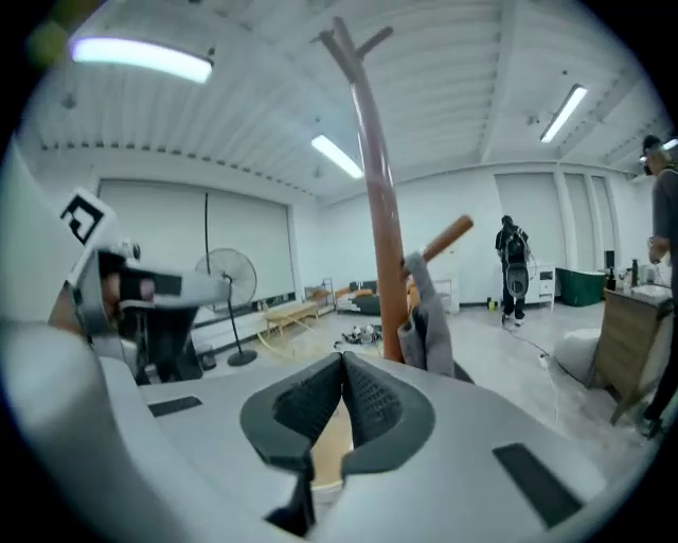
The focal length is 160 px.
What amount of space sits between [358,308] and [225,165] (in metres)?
4.305

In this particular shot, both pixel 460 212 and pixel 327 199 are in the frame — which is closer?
pixel 460 212

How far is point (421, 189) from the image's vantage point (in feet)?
11.561

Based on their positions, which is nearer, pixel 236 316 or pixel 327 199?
pixel 236 316

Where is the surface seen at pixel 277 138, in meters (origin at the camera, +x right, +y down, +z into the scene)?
(-1.057, -2.278, 2.097)

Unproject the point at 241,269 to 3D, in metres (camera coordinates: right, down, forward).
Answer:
(-1.520, -0.089, 2.231)

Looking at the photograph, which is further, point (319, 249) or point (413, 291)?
point (319, 249)

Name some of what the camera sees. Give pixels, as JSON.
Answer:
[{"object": "grey umbrella", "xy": [430, 322]}, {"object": "coat rack", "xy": [375, 192]}]

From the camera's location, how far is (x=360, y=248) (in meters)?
4.640

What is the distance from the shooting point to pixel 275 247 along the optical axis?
12.949ft

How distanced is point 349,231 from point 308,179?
1.873 metres

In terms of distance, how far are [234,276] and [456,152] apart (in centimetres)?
496.3

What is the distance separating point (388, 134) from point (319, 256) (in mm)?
3698

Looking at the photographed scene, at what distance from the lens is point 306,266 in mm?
4594

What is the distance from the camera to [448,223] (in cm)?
329.4

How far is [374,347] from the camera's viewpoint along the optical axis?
2.247 meters

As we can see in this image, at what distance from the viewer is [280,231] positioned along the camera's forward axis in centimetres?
404.9

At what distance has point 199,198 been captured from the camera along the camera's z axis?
91.03 inches
